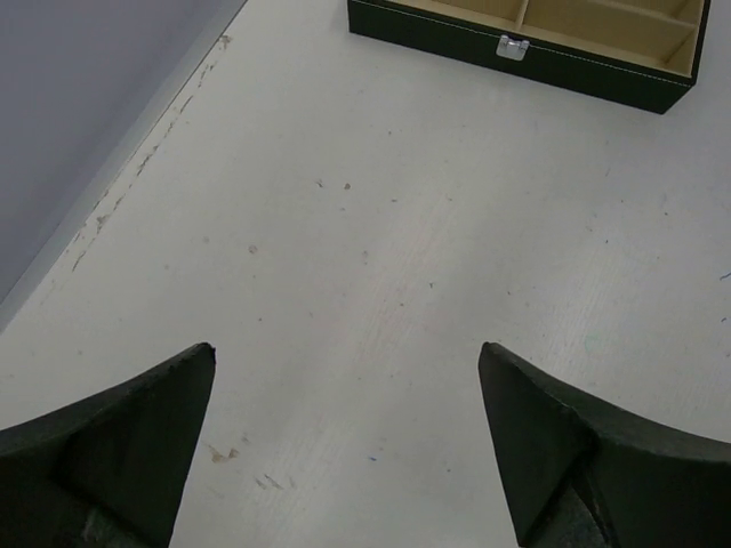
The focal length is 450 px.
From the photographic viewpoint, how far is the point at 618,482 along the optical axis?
0.223 feet

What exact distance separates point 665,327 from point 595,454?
1.296 feet

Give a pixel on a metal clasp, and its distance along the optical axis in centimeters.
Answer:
(513, 48), 42.5 centimeters

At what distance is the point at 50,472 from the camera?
0.229 ft

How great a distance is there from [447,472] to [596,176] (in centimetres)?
31.2

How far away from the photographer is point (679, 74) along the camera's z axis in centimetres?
40.3

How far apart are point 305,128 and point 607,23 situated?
320mm

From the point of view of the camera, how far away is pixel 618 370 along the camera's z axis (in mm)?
389

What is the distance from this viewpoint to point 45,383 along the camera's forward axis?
15.36 inches

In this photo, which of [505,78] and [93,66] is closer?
[93,66]

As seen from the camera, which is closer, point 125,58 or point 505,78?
point 125,58

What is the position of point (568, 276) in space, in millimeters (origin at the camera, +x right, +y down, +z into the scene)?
(180, -1, 410)

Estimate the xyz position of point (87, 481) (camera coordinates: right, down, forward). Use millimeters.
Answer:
(-51, 37, 79)

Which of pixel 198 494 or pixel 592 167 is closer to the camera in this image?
pixel 198 494

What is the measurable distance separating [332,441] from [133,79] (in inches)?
15.08

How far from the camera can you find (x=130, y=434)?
9.3cm

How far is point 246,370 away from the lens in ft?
1.285

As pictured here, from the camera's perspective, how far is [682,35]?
43.0 cm
